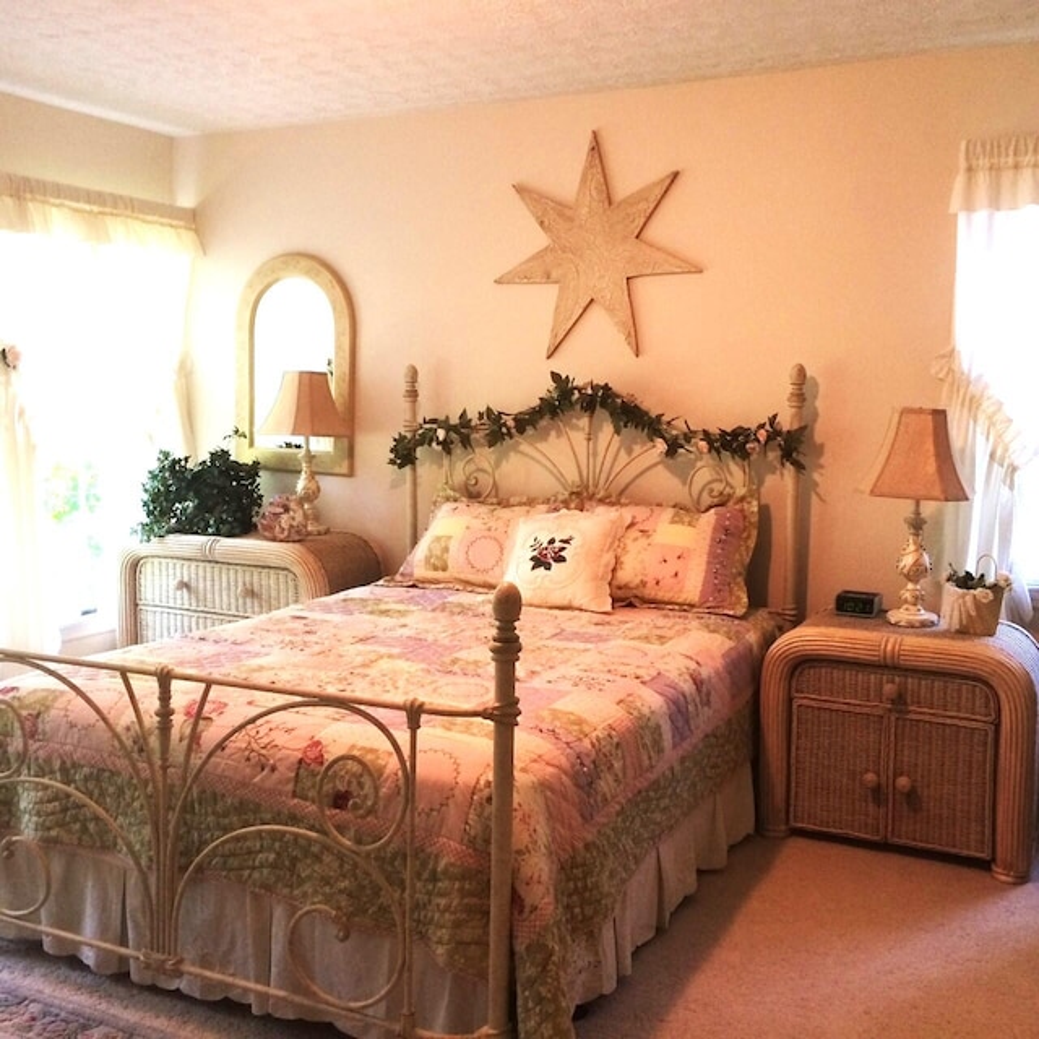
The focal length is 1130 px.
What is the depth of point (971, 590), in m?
3.242
